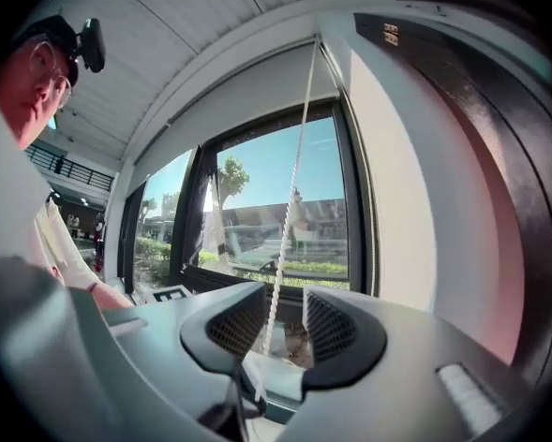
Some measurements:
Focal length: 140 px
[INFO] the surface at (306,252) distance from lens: 46.9 cm
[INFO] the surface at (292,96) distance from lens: 47.6 cm
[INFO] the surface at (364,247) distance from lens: 33.4 cm
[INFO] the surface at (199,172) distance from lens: 76.4 cm
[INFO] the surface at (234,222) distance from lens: 63.2 cm
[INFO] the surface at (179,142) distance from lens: 90.5 cm
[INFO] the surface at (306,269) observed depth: 45.6 cm
